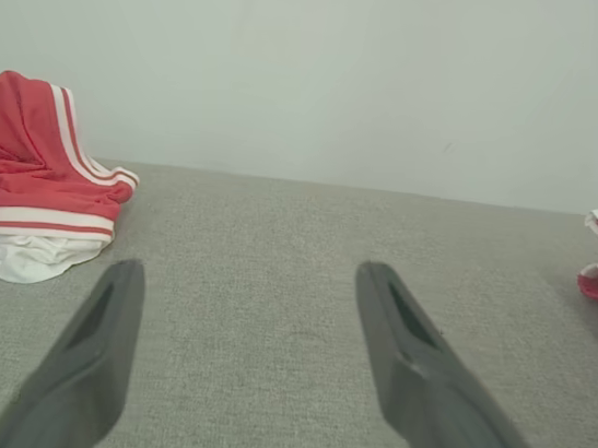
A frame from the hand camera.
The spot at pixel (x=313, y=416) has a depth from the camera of 240 millimeters.
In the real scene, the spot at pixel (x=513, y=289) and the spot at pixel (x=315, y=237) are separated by 134 millimeters, point to point.
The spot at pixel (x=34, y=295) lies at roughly 281 millimeters from the camera.
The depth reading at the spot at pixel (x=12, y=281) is 289 millimeters.
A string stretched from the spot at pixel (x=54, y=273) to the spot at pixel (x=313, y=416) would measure 173 millimeters.
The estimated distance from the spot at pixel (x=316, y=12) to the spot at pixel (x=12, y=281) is 463 millimeters.
